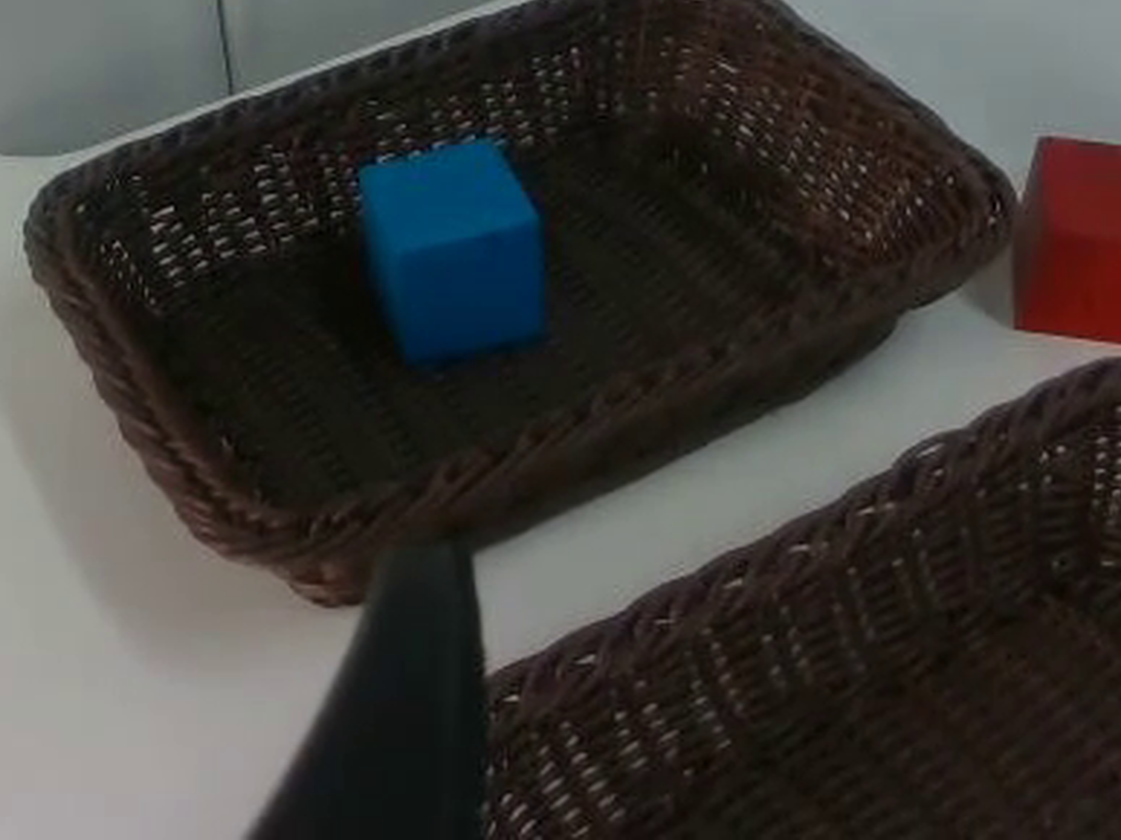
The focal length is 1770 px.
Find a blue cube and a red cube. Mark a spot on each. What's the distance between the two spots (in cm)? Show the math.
Blue cube: pixel (450, 247), depth ≈ 56.9 cm
Red cube: pixel (1107, 241), depth ≈ 58.8 cm
Gap across the image ≈ 21.6 cm
Depth gap = 58.8 − 56.9 = 1.9 cm
Distance = √(gap across the image² + depth gap²) = √(21.6² + 1.9²) = 21.7 cm
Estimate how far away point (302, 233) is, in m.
0.645
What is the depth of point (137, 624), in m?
0.549
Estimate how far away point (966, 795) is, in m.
0.478
